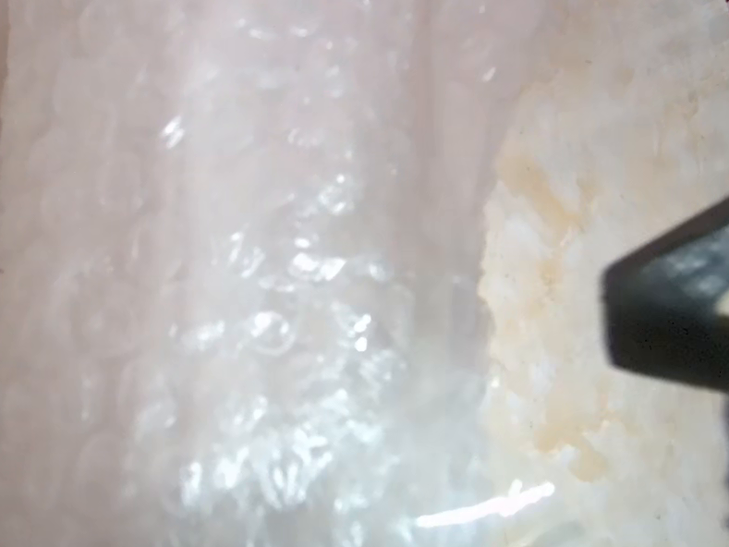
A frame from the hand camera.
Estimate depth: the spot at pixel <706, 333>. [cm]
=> 10.7 cm.
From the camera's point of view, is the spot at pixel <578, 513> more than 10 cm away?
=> yes
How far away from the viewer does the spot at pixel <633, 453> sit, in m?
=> Depth: 0.297 m.
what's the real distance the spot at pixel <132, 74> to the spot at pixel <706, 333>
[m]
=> I get 0.091 m.
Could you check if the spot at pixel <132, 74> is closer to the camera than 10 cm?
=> yes
